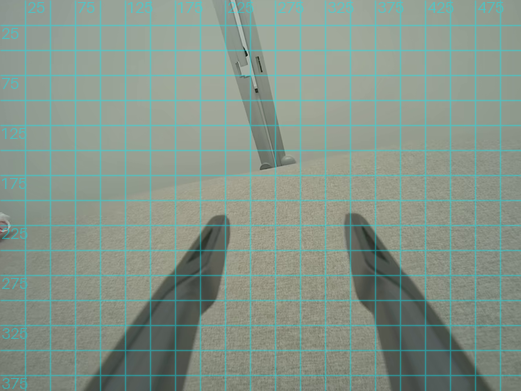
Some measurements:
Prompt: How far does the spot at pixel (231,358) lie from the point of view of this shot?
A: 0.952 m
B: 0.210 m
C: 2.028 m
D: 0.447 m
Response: B: 0.210 m

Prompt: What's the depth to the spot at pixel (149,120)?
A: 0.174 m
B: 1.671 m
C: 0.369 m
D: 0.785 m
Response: D: 0.785 m

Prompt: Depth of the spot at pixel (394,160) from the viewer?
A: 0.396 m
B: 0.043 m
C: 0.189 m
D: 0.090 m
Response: A: 0.396 m

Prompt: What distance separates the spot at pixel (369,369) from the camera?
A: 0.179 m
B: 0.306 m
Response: A: 0.179 m

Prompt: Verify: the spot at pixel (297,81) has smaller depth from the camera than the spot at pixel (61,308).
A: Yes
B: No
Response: B: No

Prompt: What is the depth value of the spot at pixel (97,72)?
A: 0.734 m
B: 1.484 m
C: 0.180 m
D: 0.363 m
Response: A: 0.734 m

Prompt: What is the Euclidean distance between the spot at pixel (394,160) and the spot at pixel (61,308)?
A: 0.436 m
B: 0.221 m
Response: A: 0.436 m

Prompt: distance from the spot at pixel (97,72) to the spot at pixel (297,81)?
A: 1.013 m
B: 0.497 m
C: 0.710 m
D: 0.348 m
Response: B: 0.497 m

